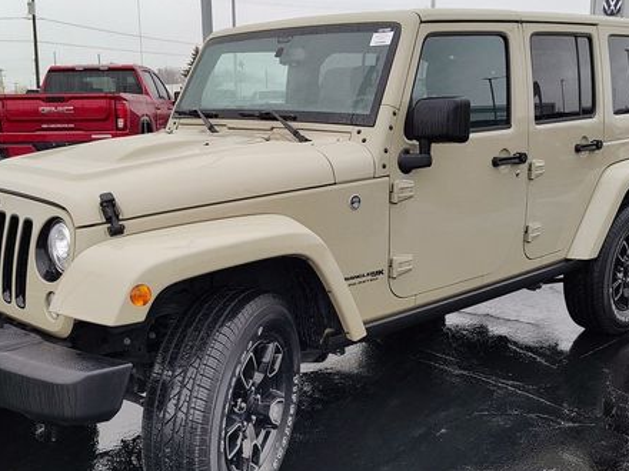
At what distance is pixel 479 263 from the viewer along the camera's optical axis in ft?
14.0

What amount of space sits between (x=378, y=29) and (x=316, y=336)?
60.2 inches

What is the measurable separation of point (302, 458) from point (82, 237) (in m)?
1.64

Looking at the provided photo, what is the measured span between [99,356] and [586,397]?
2.93 metres

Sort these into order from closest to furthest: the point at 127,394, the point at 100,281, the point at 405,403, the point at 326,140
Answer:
the point at 100,281
the point at 127,394
the point at 326,140
the point at 405,403

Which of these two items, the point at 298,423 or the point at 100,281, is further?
the point at 298,423

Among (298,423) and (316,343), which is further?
(298,423)

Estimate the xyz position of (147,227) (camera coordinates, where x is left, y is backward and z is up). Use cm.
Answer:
(61, -289, 3)

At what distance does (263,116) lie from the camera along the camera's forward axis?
400cm

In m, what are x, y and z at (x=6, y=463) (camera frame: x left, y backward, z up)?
(1.46, -3.66, -1.08)

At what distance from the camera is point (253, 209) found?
10.4 feet

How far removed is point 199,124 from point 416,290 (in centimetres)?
151

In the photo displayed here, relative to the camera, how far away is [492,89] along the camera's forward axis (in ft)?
14.0

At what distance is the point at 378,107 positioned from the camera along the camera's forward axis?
368cm

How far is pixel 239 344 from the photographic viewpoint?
2933 mm

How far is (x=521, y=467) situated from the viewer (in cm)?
366

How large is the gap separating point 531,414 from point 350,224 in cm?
161

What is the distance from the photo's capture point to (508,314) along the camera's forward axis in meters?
6.20

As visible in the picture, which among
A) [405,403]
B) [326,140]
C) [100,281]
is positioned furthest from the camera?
[405,403]

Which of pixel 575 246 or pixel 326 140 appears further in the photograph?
pixel 575 246

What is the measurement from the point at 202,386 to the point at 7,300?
0.86 meters

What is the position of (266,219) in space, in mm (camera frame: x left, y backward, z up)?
(191, -3148, 65)

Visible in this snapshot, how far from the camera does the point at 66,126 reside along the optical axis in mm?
11491
